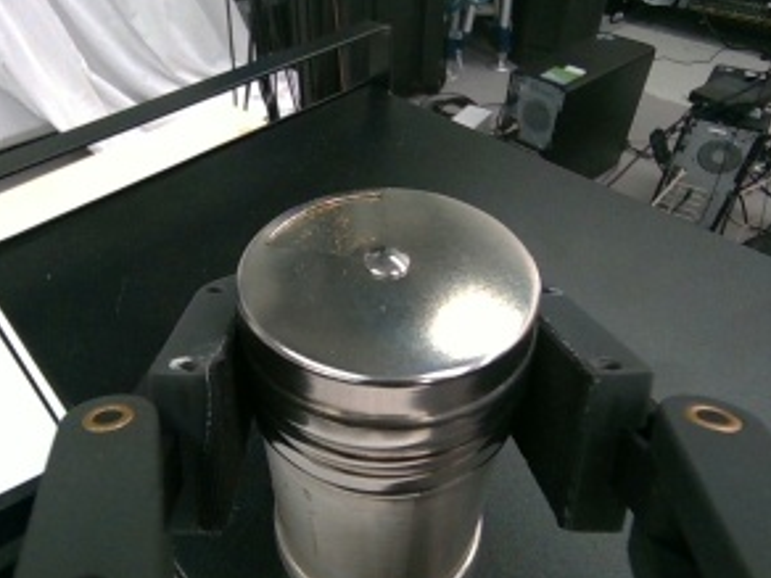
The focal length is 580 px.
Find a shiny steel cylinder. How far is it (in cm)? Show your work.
Position in the image: (389, 281)
Endpoints: (254, 394), (516, 394)
Size in the image = 516 − 254 = 262 px
Actual size ≈ 3.2 cm
Distance = focal length × actual size ÷ size in the image = 580 × 3.2 ÷ 262 = 7.1 cm
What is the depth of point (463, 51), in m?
2.23
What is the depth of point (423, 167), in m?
0.24
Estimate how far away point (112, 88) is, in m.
1.68
